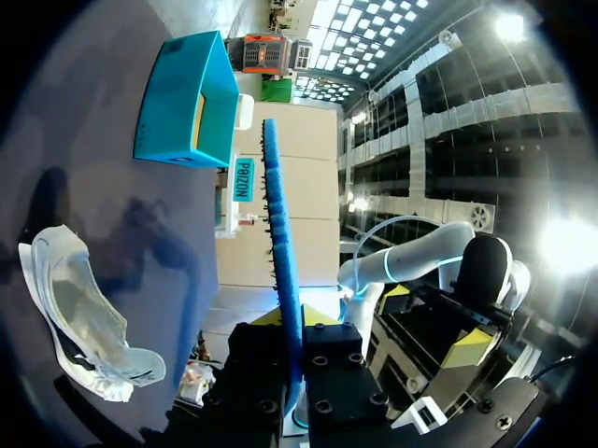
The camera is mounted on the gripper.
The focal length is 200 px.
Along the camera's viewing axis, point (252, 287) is 2.21 m out.
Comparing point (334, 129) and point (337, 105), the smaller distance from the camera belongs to point (334, 129).
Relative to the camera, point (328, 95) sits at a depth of 6.92 m.
